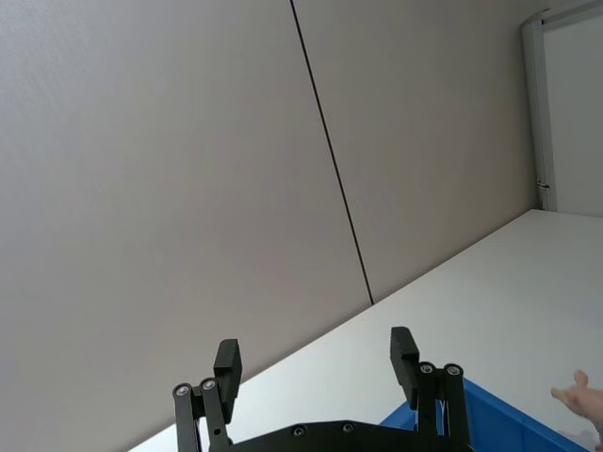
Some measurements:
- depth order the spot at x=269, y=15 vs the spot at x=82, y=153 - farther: spot at x=269, y=15
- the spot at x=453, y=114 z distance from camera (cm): 62
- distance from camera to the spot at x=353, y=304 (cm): 59
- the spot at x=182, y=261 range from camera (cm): 46
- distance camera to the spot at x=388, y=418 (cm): 31
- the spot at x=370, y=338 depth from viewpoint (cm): 52
